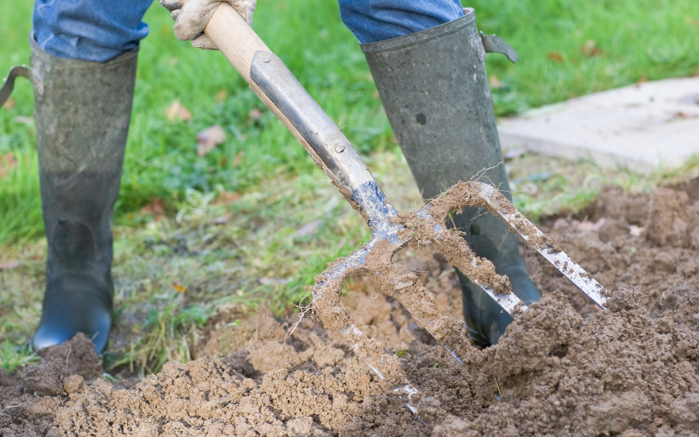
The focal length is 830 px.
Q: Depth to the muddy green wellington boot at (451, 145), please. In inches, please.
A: Roughly 36.3 inches.
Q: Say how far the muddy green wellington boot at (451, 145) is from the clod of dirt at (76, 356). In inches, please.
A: It comes to 20.0 inches.
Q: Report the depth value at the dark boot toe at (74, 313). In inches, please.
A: 42.1 inches, roughly.
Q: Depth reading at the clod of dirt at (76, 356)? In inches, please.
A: It's 39.2 inches away.
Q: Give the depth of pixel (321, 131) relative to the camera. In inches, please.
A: It's 34.3 inches away.
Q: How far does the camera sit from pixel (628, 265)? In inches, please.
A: About 42.5 inches.
